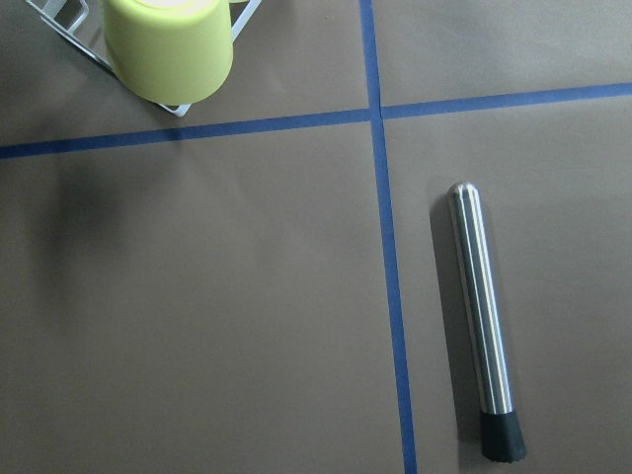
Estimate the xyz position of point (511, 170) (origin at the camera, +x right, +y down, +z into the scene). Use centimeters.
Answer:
(15.1, -5.4, 35.8)

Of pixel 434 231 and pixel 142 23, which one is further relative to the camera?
pixel 434 231

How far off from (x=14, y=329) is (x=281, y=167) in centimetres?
24.5

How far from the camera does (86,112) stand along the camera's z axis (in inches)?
14.13

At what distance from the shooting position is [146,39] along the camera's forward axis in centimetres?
22.0

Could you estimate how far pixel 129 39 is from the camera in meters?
0.222

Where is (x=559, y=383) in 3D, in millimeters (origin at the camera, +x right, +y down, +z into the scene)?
(189, 112, 357)

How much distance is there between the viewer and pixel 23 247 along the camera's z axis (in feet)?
1.178

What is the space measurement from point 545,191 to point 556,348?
0.123m

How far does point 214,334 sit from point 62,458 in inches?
6.10

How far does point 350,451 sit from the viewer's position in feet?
1.175

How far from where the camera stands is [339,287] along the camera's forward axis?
14.12 inches

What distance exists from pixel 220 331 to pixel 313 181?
0.138 meters

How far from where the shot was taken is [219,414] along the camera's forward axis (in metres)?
0.358

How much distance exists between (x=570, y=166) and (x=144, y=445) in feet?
1.304

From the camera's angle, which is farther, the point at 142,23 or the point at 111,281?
the point at 111,281

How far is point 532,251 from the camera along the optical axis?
35.8cm

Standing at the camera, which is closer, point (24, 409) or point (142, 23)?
point (142, 23)

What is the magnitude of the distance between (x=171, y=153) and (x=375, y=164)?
0.525ft

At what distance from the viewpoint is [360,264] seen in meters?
0.359

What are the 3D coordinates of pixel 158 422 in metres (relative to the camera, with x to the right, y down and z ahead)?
(-0.123, 0.143, 0.359)
